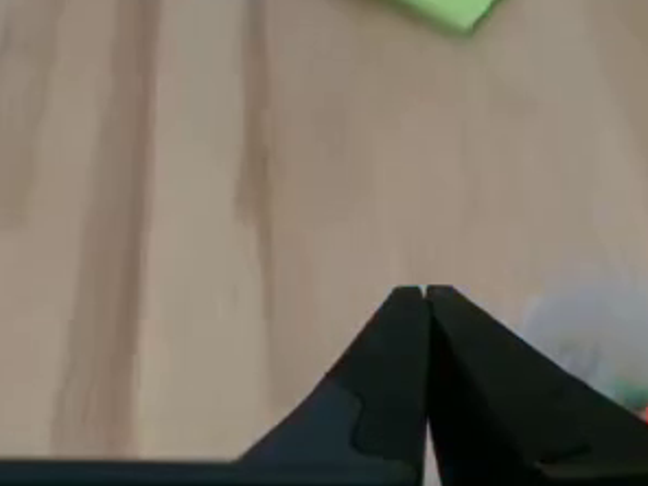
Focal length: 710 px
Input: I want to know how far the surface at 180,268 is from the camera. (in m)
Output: 0.260 m.
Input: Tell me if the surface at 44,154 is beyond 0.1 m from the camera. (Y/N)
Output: Y.
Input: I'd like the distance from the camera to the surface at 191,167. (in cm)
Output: 28.0 cm.
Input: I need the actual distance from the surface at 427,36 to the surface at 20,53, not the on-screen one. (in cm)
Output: 18.1 cm.
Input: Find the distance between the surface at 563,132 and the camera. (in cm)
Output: 27.3 cm.
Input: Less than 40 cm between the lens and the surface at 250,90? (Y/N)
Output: Y.
